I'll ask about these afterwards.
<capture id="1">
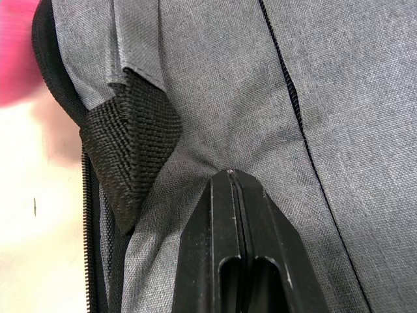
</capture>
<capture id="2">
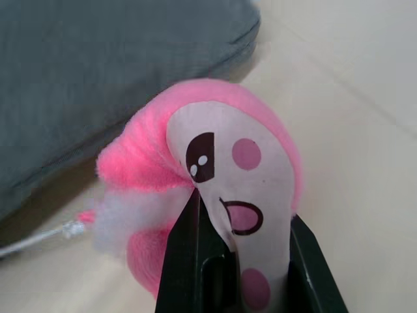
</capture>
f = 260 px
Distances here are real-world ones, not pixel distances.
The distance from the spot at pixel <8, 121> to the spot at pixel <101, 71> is 42 millimetres.
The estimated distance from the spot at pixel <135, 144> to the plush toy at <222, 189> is 48 millimetres.
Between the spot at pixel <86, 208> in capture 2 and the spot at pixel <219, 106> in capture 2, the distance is 78 millimetres.
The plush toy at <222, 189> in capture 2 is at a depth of 61 millimetres.
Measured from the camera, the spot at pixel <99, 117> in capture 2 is 106 millimetres away.
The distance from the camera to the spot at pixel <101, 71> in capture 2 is 114 millimetres.
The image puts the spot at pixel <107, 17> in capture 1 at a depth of 86 millimetres.
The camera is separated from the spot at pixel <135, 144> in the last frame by 96 millimetres.
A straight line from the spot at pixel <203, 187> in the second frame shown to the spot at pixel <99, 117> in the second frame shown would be 65 millimetres long.
